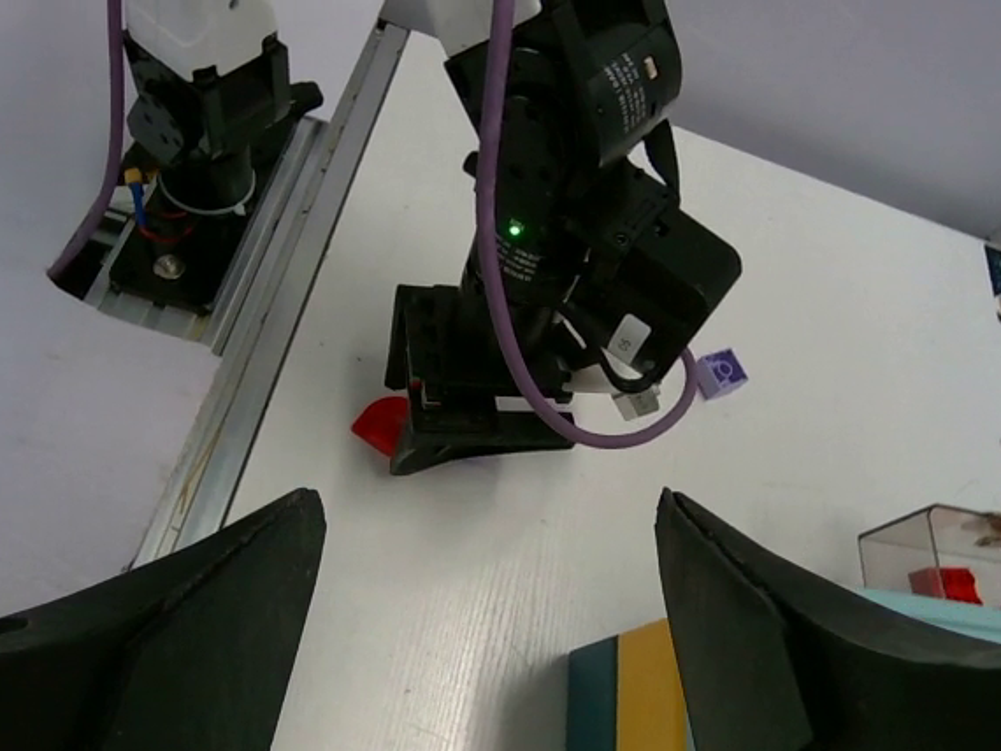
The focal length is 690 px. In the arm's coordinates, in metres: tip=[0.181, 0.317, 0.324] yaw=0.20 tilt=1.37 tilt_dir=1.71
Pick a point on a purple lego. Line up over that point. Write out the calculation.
Purple lego: pixel (722, 376)
Spot straight below the gripper: (355, 678)
Offset right in the image ≈ 0.262 m
Offset up in the image ≈ 0.242 m
Image right, in the arm's axes = (cos(yaw), sin(yaw)) = (cos(0.20), sin(0.20)) = (0.980, 0.199)
Image up, in the arm's axes = (-sin(yaw), cos(yaw)) = (-0.199, 0.980)
Move = offset right × image right + offset up × image up = 0.262 × (0.980, 0.199) + 0.242 × (-0.199, 0.980) = (0.209, 0.289) m
Goal = tip + move = (0.181, 0.317) + (0.209, 0.289) = (0.390, 0.606) m
Length of the move = √(0.209² + 0.289²) = 0.357 m
Lined up to begin with (within 0.02 m)? 0.357 ≥ 0.02, so no
